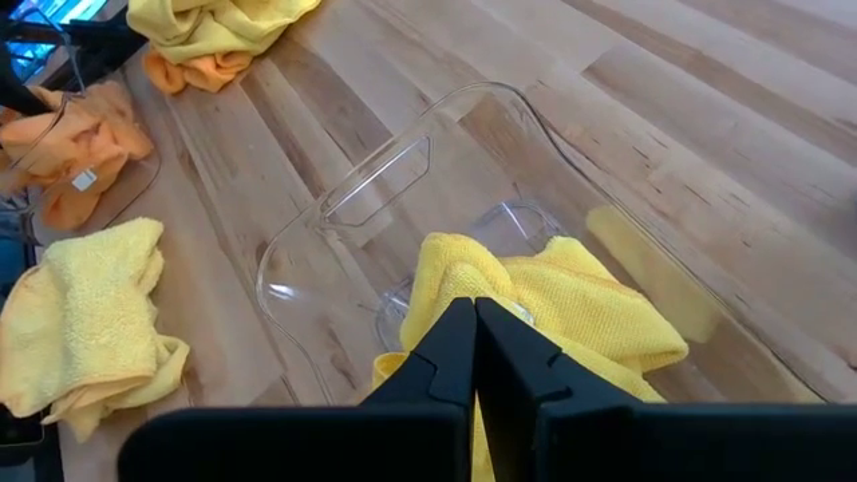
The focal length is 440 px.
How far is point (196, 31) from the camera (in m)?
0.471
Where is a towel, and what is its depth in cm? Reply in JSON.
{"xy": [58, 146], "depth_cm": 42.9}
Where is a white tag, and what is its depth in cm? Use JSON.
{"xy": [85, 180], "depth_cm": 44.1}
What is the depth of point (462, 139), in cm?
34.6
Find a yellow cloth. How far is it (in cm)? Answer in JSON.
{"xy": [90, 362], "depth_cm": 31.6}
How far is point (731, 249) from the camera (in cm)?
25.0
